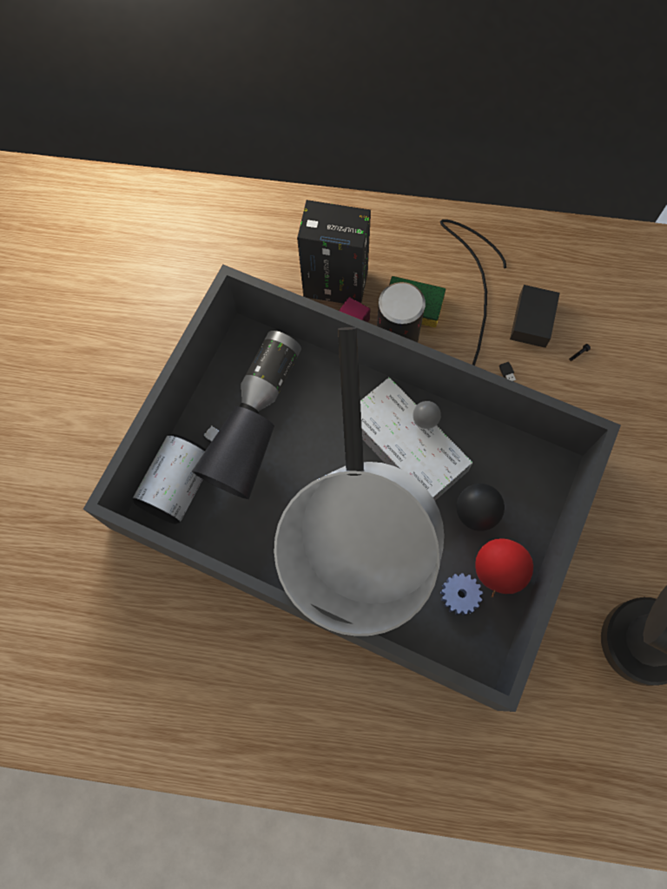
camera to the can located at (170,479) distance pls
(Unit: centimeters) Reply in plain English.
The z-distance from the camera to the can located at (170,479) is 107.5 cm.

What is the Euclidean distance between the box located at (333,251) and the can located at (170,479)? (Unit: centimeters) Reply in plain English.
The box located at (333,251) and the can located at (170,479) are 39.3 cm apart.

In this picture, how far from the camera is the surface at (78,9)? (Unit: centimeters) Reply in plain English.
The depth of the surface at (78,9) is 120.6 cm.

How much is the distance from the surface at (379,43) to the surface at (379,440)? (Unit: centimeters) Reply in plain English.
The real-world distance between the surface at (379,43) and the surface at (379,440) is approximately 60.8 cm.

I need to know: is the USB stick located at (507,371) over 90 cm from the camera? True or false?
True.

